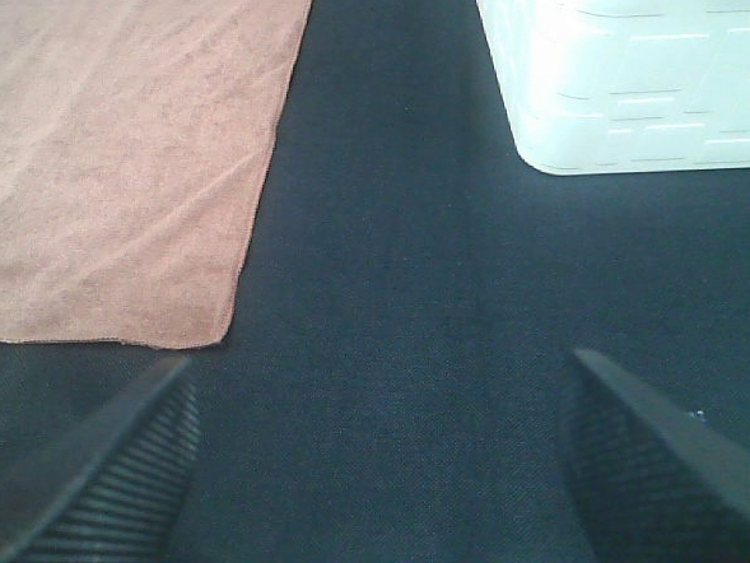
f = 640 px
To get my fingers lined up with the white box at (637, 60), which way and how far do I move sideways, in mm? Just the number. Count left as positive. -169
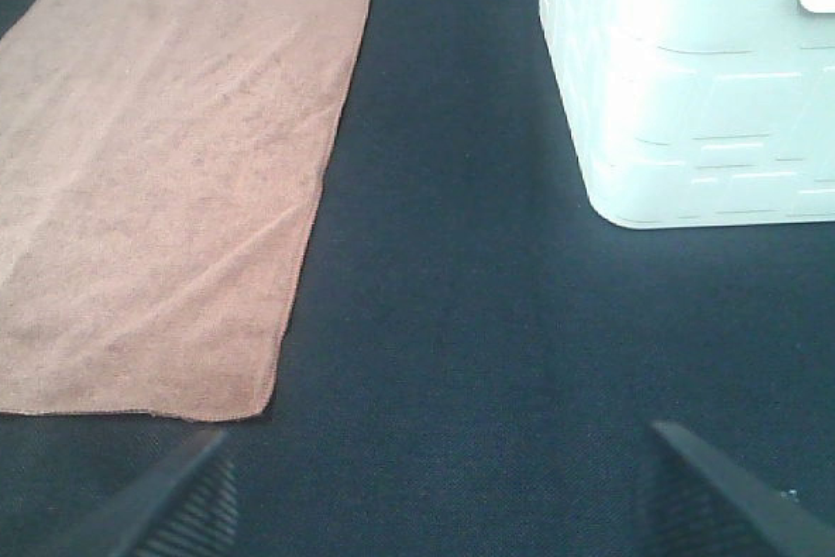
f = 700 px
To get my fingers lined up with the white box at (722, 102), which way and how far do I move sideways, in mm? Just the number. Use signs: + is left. -169
